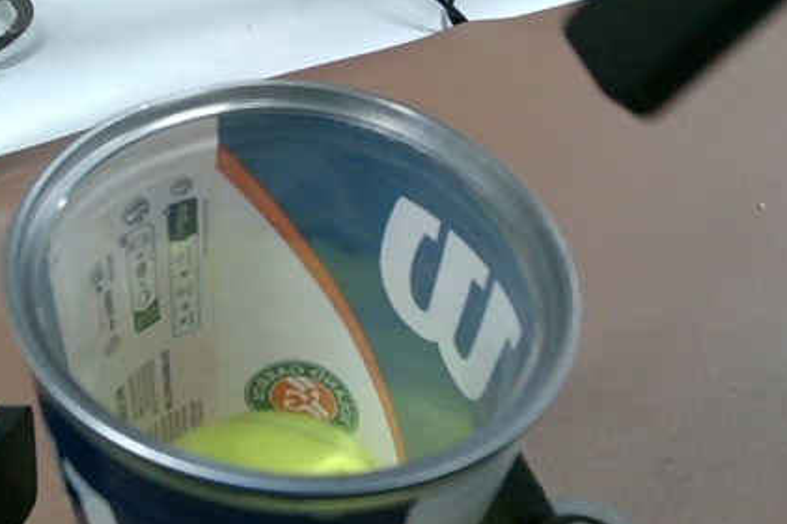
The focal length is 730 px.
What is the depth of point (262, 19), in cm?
60.8
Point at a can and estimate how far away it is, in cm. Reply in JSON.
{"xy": [289, 342], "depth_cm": 17.0}
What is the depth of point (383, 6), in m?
0.649
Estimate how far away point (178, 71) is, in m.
0.533
